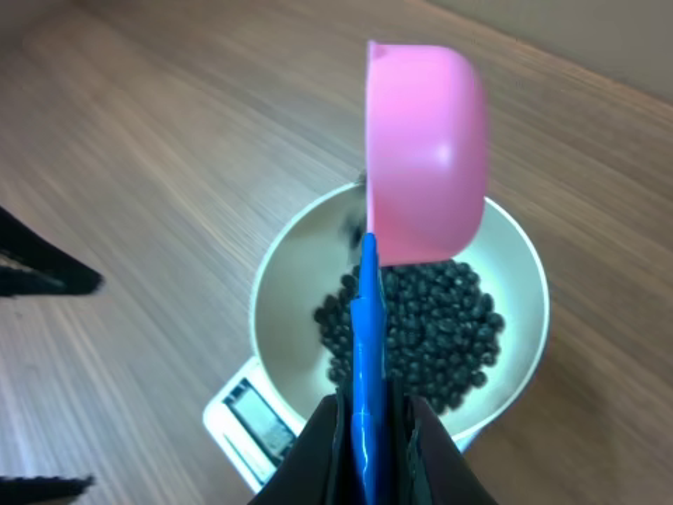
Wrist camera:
### Compare point (152, 104) with point (595, 469): which one is closer to the camera?
point (595, 469)

### Checking: how far is point (103, 400) from my camera right now, in mm? Just the number.
387

### How far away does point (443, 351) sit from the point where this was shot, in mm? Just the number.
287

